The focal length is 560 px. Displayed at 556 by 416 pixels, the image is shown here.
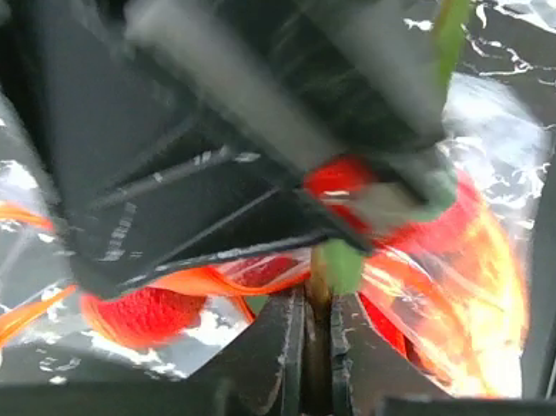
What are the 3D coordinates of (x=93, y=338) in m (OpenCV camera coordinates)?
(-0.120, 0.086, 0.373)

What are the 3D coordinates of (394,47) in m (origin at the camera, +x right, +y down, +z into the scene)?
(0.014, -0.019, 0.067)

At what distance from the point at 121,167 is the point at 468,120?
0.35 meters

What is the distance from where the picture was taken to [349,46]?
0.06 meters

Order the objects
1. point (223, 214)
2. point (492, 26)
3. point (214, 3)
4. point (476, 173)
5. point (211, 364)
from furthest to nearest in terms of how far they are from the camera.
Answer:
1. point (492, 26)
2. point (476, 173)
3. point (223, 214)
4. point (211, 364)
5. point (214, 3)

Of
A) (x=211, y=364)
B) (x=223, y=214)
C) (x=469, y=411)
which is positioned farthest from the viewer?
(x=223, y=214)

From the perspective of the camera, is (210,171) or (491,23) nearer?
(210,171)

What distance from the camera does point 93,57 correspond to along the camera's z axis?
90 mm

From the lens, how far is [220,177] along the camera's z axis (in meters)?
0.11

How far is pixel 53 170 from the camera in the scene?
0.361 ft

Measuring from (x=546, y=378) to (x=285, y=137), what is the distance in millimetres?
331

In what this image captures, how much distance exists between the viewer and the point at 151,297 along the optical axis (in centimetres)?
17.3

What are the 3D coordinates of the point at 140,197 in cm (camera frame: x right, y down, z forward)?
(-2.7, -0.2, 11.2)

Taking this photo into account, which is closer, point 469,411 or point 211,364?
point 469,411

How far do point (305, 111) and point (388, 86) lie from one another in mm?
11

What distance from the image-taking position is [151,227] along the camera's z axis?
119 mm

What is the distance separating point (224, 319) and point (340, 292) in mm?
253

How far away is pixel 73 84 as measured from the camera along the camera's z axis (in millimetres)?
95

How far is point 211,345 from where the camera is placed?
1.190 feet

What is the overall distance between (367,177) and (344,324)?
0.04 meters

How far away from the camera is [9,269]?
0.40m
